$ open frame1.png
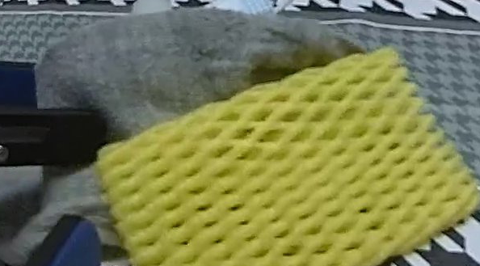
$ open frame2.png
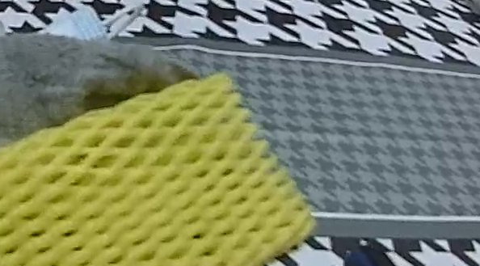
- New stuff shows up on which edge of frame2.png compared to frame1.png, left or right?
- Right
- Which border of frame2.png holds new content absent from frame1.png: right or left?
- Right
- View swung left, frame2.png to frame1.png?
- Yes
